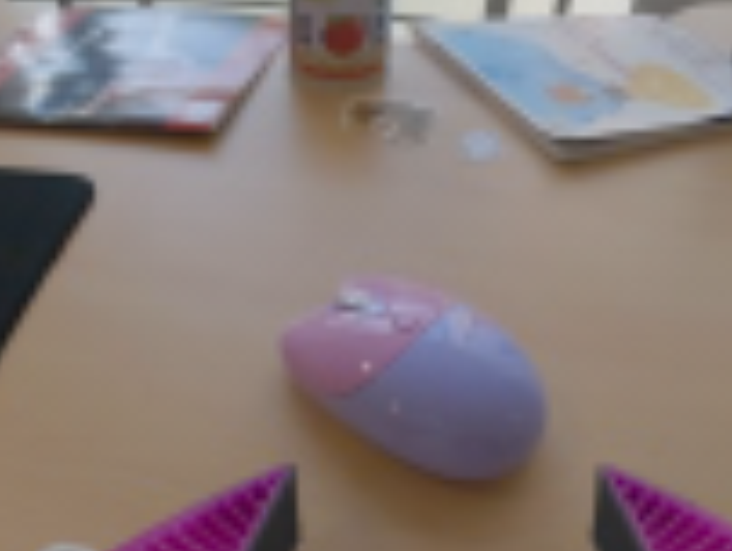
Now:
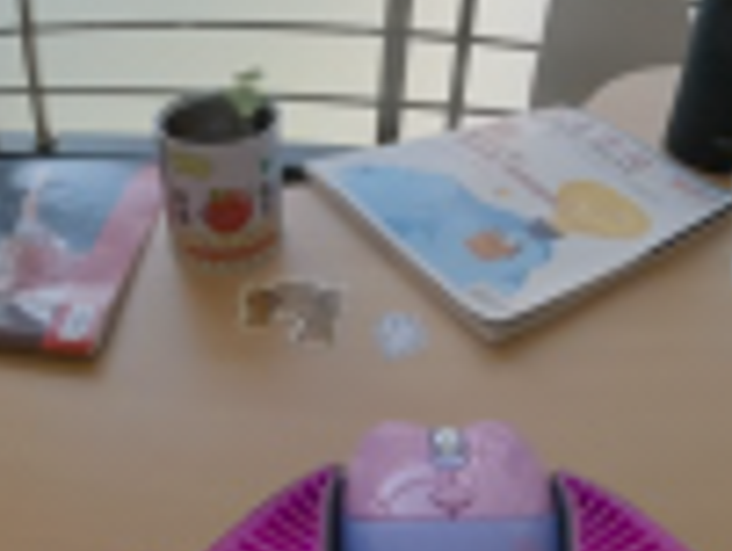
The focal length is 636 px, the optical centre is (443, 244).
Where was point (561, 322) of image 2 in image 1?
[623, 159]
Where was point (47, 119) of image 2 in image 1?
hidden
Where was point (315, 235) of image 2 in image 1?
[415, 73]
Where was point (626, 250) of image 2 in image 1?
[688, 116]
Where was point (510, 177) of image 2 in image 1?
[592, 53]
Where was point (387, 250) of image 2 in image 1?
[477, 89]
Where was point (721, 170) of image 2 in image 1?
out of view
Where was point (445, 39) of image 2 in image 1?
out of view
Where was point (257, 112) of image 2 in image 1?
out of view
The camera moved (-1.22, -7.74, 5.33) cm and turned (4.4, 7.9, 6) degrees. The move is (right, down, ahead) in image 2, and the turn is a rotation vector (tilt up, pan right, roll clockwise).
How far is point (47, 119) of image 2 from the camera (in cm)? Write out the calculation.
Match in image 1: hidden, so can't triangulate
Depth by eye ≈ 170.8 cm
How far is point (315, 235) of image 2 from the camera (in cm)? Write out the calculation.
Match in image 1: (415, 73)
Lens distortion: small
Corrected for the turn = (415, 73) rotated by (-4.4, -7.9, -6) degrees = (312, 130)
Shift in y = 130 - 235 = -105 px
Pixels from centre = 130 - 244 = -114 px
Depth = (focal length * move down - pixels from centre * move ahead) / shift = (636 * (-7.74) - (-114) * 5.33) / (-105) = (-4922.64 - (-607.62)) / (-105) = -4315.02 / (-105) = 41.1 cm
